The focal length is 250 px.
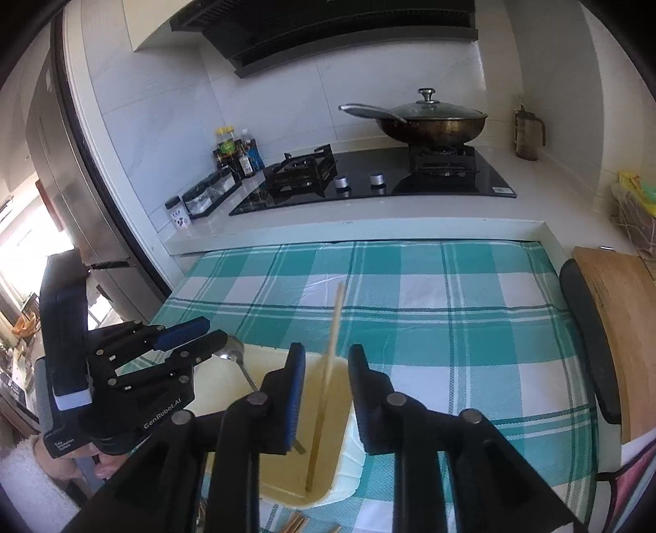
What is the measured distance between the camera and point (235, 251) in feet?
2.01

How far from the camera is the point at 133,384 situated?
0.12m

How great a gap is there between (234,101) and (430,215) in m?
0.96

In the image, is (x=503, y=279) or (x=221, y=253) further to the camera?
(x=221, y=253)

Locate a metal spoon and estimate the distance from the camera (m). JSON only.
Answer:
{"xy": [236, 355], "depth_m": 0.214}

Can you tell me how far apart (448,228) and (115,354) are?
516 millimetres

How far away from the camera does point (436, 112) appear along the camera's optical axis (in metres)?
0.44

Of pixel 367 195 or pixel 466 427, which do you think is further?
pixel 367 195

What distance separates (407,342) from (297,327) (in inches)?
6.72

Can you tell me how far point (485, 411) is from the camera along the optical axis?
221 millimetres

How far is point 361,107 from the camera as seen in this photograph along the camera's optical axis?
353 millimetres

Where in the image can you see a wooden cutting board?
(615,324)

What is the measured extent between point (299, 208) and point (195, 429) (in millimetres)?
563

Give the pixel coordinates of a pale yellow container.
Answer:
(283, 484)

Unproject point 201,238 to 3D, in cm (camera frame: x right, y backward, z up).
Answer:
(-34.0, -63.6, 12.7)

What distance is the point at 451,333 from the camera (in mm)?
312

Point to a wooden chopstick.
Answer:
(328, 369)

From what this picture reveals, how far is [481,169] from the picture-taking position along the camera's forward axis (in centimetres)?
53.0

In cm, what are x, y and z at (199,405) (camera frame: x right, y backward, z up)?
(-12.2, -20.4, -11.9)

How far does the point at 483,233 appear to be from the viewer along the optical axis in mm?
406

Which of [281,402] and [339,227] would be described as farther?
[339,227]
